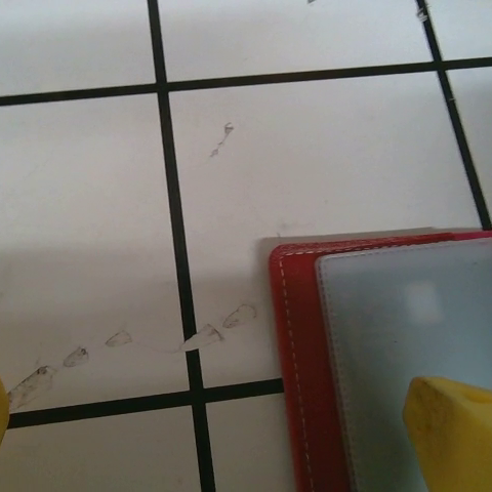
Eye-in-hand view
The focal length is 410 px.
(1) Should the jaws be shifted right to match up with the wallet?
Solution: Yes
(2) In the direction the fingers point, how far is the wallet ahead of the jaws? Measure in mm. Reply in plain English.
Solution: Close to 30 mm.
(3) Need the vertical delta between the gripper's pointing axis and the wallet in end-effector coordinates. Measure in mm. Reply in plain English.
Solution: 3 mm up.
